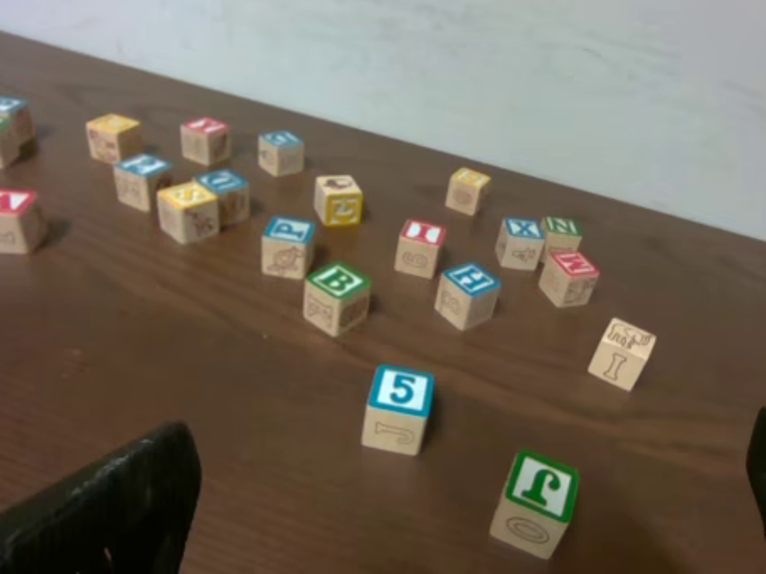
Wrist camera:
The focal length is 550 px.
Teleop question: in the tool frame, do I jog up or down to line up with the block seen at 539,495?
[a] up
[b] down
b
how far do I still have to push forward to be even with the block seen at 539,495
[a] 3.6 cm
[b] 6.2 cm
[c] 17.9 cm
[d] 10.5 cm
d
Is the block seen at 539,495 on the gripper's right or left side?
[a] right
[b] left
a
